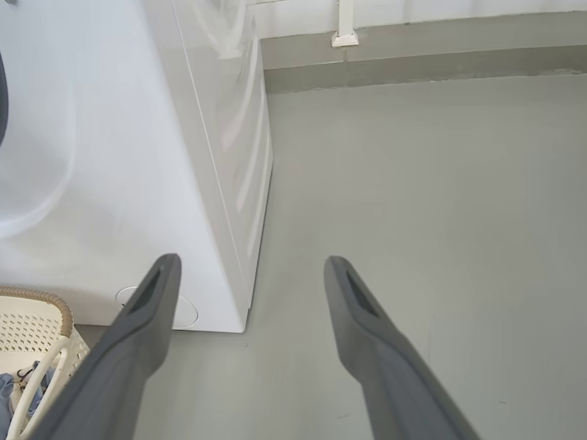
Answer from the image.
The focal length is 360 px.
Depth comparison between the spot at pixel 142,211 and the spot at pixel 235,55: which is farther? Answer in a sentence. The spot at pixel 235,55 is the farther one.
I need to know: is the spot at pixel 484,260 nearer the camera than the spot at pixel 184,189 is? no
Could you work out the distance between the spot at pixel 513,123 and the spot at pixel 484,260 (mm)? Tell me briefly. roughly 383 mm
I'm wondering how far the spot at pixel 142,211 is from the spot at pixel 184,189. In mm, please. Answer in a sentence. They're about 55 mm apart.
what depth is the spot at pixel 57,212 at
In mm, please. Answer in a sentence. The spot at pixel 57,212 sits about 322 mm away.
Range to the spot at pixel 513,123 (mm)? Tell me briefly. Estimated at 787 mm.
